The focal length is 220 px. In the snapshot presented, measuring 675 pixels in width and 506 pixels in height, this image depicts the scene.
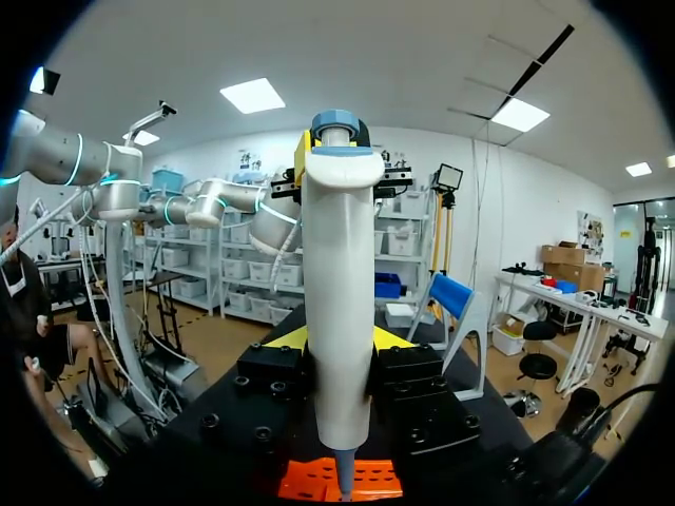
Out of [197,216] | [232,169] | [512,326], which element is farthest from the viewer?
[232,169]

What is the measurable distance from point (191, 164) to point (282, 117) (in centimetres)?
192.8

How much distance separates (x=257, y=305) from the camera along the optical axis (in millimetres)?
2362

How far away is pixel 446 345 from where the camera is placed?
645 millimetres

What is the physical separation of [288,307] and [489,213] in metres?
2.842

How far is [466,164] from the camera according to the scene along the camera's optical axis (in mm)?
2530

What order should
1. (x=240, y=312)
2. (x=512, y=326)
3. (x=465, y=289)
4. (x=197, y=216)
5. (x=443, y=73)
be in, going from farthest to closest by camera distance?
(x=240, y=312) → (x=512, y=326) → (x=443, y=73) → (x=197, y=216) → (x=465, y=289)

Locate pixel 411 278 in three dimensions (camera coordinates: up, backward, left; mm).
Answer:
(-396, -2639, -861)

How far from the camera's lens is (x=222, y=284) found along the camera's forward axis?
2445mm

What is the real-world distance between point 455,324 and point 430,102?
255.2cm

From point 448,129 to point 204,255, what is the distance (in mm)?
3962

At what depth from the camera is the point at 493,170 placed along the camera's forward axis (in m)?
2.483

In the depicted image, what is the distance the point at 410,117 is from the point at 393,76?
809 mm

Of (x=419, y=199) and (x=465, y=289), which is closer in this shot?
(x=465, y=289)

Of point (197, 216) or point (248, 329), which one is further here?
point (248, 329)

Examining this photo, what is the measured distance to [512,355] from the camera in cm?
160.7

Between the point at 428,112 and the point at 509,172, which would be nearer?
the point at 428,112

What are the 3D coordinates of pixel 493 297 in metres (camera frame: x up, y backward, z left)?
(-0.714, -2.532, -2.108)

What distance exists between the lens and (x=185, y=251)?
2811 mm

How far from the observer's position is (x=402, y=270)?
2655 mm

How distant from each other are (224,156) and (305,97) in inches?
67.70

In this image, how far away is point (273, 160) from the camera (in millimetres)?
2853

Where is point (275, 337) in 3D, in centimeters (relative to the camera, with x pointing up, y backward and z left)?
(-31.7, -70.4, 23.0)
